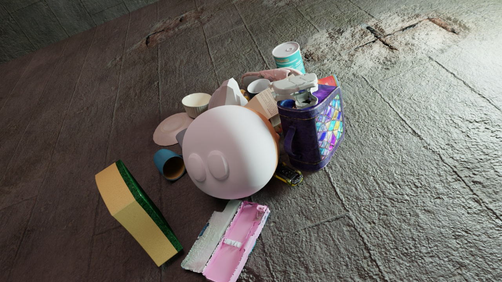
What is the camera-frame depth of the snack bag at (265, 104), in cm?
114.1
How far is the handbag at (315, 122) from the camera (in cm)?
101.7
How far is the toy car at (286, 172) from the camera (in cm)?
102.2
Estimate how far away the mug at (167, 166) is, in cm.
119.7
